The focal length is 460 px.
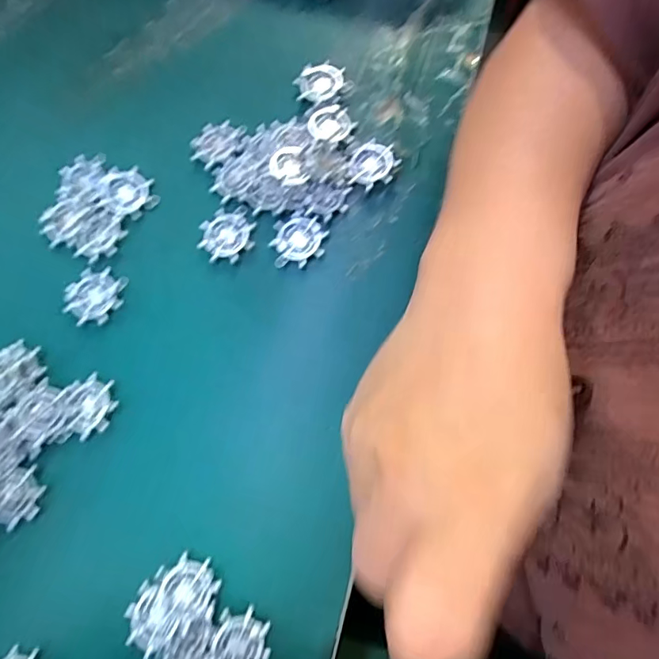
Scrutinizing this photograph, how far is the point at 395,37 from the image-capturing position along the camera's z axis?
0.310 metres

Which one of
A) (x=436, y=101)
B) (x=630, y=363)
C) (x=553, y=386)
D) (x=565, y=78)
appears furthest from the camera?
(x=436, y=101)

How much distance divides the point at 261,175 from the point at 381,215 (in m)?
0.076

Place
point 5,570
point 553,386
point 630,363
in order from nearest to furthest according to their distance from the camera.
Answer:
1. point 553,386
2. point 630,363
3. point 5,570

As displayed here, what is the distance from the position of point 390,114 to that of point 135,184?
16.7 centimetres

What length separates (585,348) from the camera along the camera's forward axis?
0.186 metres

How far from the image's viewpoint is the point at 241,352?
0.269 meters

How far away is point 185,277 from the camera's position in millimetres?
275

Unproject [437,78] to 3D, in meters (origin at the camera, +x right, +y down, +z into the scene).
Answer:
(0.071, -0.164, 0.304)

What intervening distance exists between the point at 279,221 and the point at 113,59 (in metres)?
0.167

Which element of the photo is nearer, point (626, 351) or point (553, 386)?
point (553, 386)

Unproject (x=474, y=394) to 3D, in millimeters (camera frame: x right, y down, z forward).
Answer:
(44, 20, 140)

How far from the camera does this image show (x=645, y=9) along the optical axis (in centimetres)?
19.1

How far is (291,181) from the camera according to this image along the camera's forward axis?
0.898ft

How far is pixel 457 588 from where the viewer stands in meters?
0.114

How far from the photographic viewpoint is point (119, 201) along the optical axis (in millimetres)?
285

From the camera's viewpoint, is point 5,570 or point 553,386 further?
point 5,570

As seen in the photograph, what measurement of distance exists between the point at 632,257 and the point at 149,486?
0.252 m

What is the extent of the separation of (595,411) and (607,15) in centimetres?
16.9

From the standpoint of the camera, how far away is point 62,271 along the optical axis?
27.7cm

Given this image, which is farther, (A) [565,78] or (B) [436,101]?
(B) [436,101]

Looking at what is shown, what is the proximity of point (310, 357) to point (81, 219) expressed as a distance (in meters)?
0.163

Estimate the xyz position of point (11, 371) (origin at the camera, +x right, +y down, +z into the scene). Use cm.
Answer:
(-17.7, 2.3, 25.9)
